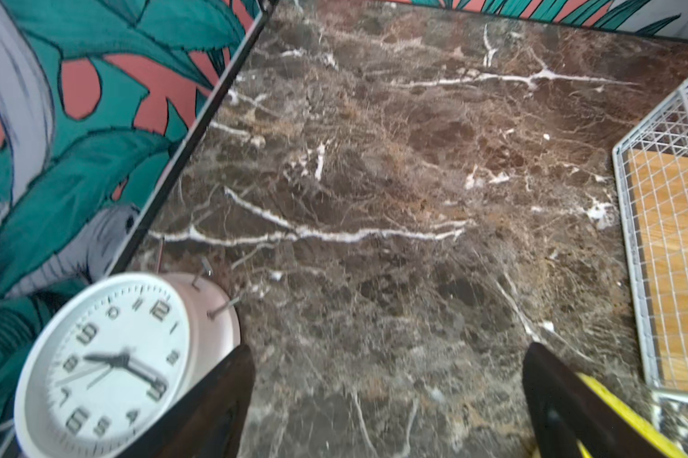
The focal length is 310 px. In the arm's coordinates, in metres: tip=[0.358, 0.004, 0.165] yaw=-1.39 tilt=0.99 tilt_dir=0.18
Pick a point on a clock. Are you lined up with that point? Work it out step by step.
Clock: at (105, 364)
Spot straight below the gripper: (382, 369)
Gap right in the picture ~ -0.173 m
Gap up in the picture ~ 0.003 m
Picture right, in the arm's axes = (cos(yaw), sin(yaw)) = (cos(-1.39), sin(-1.39)) = (0.180, -0.984)
Picture up, in the arm's axes = (-sin(yaw), cos(yaw)) = (0.984, 0.180)
Move = gap right * picture right + gap up * picture up = -0.173 * (0.180, -0.984) + 0.003 * (0.984, 0.180) = (-0.028, 0.171) m
Target = tip + move = (0.358, 0.004) + (-0.028, 0.171) = (0.330, 0.175) m
Length of the move = sqrt((-0.028)**2 + 0.171**2) = 0.173 m
Lined up (within 0.02 m)? 0.173 >= 0.02, so no
